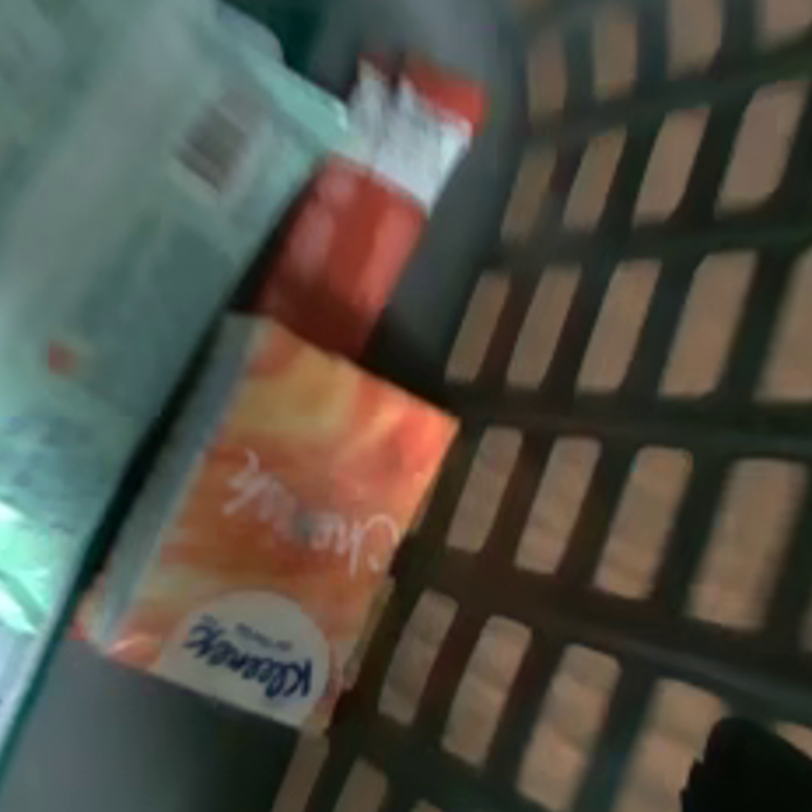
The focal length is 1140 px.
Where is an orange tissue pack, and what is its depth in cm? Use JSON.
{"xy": [274, 533], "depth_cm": 22.4}
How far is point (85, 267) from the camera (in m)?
0.220
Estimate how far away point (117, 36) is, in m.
0.227
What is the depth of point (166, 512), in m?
0.218
